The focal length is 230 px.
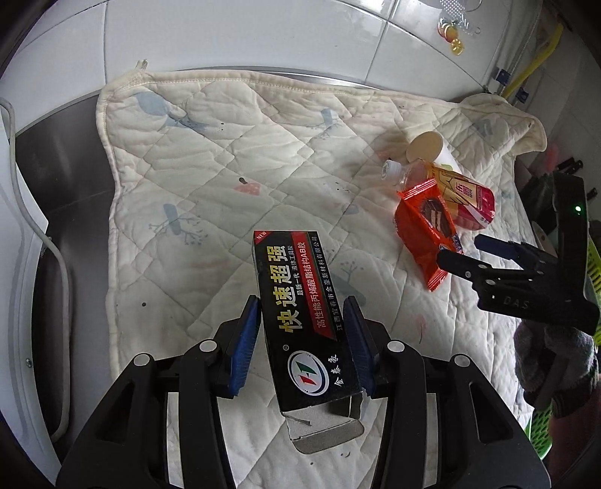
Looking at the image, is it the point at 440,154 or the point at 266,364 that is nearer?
the point at 266,364

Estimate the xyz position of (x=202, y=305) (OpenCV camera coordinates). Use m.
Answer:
(-0.073, 0.045, 0.154)

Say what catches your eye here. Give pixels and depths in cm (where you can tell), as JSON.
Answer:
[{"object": "wrapper", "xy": [428, 229], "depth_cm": 20.7}, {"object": "green basket", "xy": [541, 425]}, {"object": "black glue box", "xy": [300, 308], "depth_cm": 11.6}, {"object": "grey cable", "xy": [57, 254]}, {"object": "cream quilted cloth", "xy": [233, 158], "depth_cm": 24.0}, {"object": "white tiled wall", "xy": [225, 34]}]

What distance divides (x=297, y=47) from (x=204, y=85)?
0.387 feet

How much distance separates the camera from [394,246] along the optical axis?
9.30 inches

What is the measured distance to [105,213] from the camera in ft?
0.578

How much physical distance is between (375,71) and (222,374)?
0.368 m

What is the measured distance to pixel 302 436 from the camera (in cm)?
8.3

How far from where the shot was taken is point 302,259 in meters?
0.136

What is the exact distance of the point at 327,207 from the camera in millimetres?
246

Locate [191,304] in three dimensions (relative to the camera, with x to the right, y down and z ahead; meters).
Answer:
(-0.081, 0.045, 0.152)

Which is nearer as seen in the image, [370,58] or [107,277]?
[107,277]

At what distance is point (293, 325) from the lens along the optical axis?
109 millimetres

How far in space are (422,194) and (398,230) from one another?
0.051 m

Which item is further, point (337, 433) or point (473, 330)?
point (473, 330)

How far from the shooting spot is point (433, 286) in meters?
0.211

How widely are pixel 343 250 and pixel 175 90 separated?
220 millimetres

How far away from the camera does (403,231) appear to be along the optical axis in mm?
232
